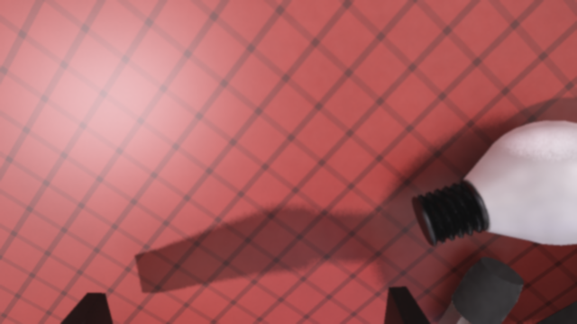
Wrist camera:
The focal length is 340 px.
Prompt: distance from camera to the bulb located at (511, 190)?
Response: ~77 millimetres

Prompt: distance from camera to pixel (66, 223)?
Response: ~109 millimetres

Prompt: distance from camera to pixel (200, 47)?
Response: ~89 millimetres

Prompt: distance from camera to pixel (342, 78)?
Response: ~91 millimetres

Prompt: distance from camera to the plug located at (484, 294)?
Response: ~101 millimetres

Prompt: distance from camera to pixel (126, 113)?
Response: ~96 millimetres

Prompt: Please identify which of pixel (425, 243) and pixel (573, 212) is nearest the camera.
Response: pixel (573, 212)

